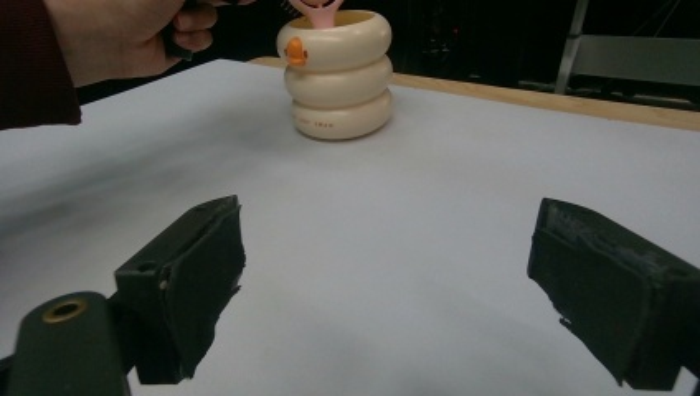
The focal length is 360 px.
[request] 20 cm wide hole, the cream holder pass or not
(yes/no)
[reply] Yes.
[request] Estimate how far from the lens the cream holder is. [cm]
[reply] Roughly 29.9 cm.
